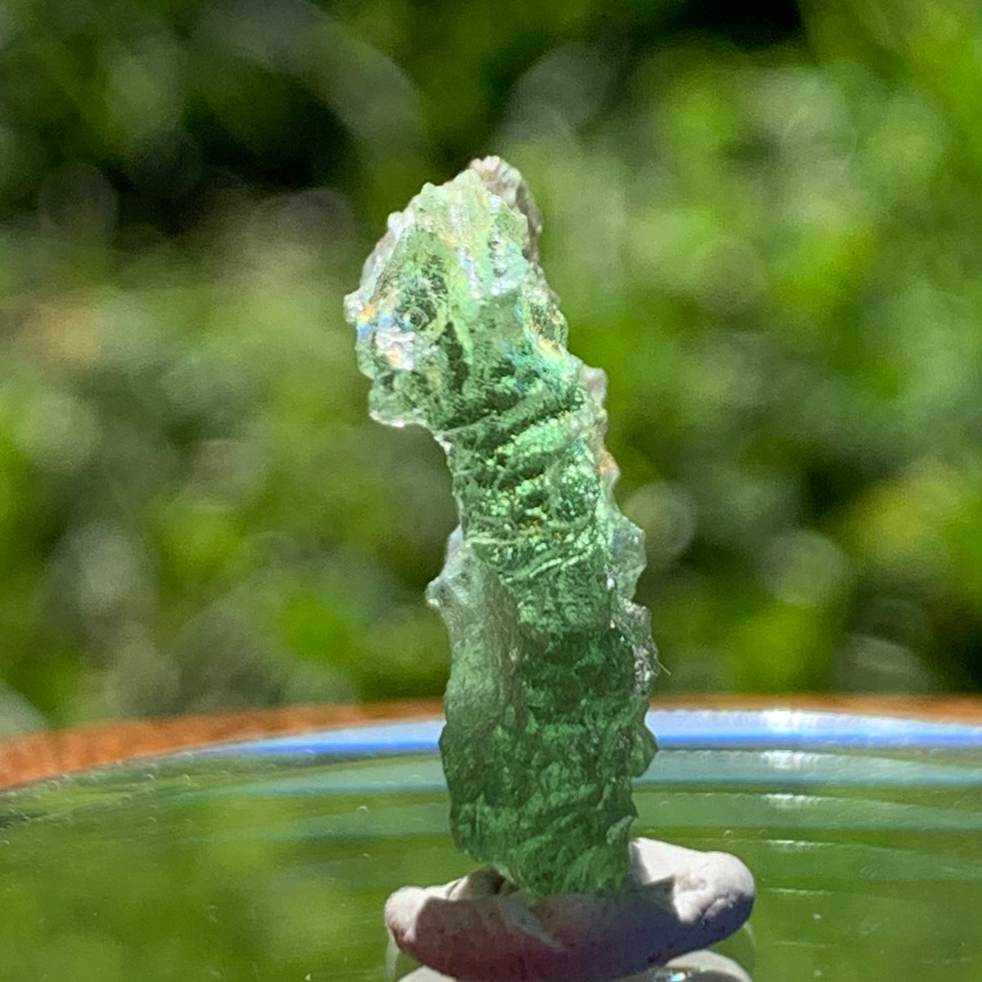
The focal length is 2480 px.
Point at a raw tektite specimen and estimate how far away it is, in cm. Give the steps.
Location: (515, 534)
Endpoints: (451, 181), (580, 888)
Apparent size = sqrt((580 - 451)^2 + (888 - 181)^2) = 719 px
Real size ≈ 2.2 cm
Distance = focal length * real size / apparent size = 2480 * 2.2 / 719 = 7.6 cm
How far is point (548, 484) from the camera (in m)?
0.074
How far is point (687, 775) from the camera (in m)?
0.098
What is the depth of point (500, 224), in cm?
7.3
